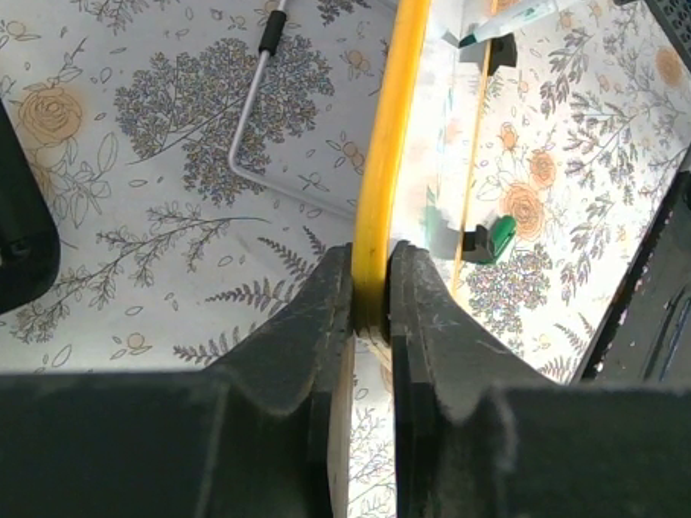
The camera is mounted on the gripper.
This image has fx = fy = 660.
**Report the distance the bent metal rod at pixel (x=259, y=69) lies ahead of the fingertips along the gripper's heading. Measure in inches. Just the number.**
8.1

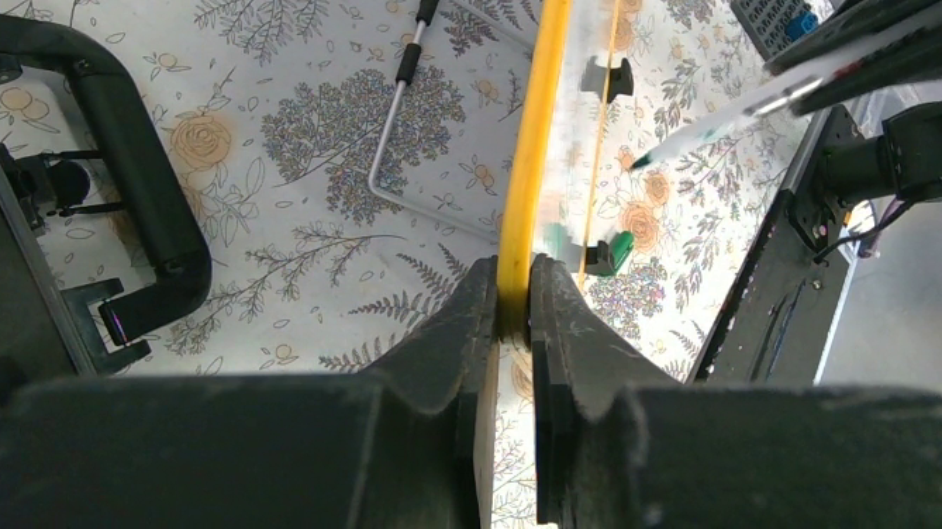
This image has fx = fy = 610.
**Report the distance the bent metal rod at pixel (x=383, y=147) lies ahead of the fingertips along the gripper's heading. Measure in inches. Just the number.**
6.9

